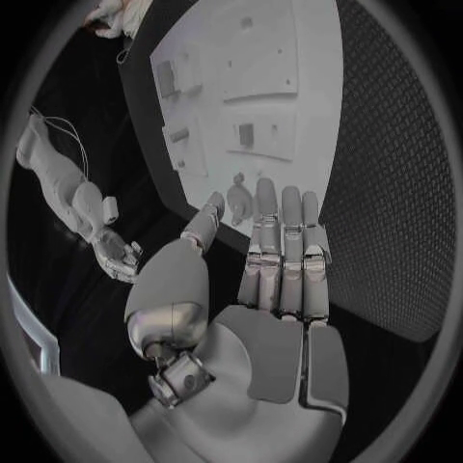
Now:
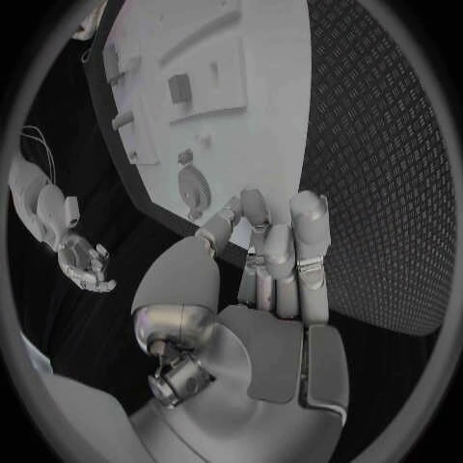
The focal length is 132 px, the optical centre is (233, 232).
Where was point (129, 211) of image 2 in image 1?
[151, 207]
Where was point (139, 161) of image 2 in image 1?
[186, 170]
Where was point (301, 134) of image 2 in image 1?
[324, 183]
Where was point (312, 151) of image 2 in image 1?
[329, 194]
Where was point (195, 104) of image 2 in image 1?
[255, 147]
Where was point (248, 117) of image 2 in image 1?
[292, 165]
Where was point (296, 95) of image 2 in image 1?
[324, 159]
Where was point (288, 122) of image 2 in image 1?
[317, 175]
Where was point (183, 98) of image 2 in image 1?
[248, 142]
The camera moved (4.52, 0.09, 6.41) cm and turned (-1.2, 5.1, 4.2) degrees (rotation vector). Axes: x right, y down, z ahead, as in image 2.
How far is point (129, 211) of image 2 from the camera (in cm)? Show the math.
In image 1: (151, 207)
Lens distortion: too large to triangulate
Depth by eye ≈ 96.9 cm
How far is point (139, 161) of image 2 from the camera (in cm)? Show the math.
In image 1: (186, 170)
Lens distortion: too large to triangulate
Depth by eye ≈ 22.1 cm
